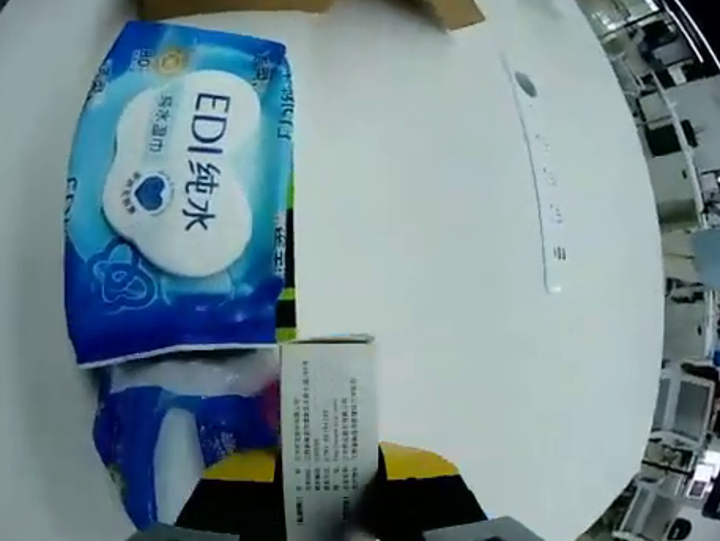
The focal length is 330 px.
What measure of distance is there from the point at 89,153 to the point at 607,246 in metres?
0.55

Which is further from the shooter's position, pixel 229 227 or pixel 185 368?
pixel 229 227

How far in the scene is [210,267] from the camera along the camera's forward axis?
0.14 metres

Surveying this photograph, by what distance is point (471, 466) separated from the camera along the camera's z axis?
0.24 metres

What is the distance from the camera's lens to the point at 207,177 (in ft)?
0.45

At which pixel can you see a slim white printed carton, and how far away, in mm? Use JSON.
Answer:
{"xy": [331, 513], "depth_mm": 77}

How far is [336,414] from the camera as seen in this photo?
9.0cm

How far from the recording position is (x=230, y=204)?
0.14 metres

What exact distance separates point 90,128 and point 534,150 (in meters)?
0.38

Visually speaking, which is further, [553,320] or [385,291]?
[553,320]

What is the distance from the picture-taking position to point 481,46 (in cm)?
30.4

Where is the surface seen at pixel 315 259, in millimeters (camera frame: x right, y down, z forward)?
(-26, -7, 198)

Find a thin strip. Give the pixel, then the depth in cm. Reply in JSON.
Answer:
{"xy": [541, 166], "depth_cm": 31.3}

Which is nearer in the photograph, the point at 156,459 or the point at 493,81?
the point at 156,459

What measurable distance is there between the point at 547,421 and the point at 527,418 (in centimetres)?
4.4

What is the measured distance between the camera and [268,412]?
134mm

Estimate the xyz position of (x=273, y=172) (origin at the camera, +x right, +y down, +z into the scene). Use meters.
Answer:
(-0.041, -0.048, 0.154)

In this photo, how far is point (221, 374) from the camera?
0.417ft

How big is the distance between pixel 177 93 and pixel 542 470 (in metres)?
0.46
